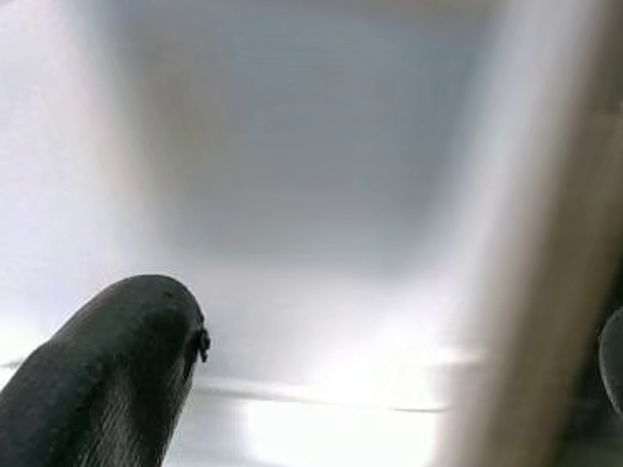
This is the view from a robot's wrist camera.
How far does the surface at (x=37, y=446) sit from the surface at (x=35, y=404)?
about 0.5 cm
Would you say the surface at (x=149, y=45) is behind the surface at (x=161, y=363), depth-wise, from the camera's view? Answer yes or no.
yes
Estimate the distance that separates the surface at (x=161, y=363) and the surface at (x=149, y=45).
about 20.0 cm
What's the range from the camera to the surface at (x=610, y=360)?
about 9.7 cm
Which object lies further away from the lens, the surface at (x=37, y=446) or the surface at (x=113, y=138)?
the surface at (x=113, y=138)
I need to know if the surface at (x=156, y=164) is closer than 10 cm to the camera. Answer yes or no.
no
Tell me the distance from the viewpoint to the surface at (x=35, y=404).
about 6.5 cm
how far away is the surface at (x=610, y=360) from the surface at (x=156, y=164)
about 21.7 cm
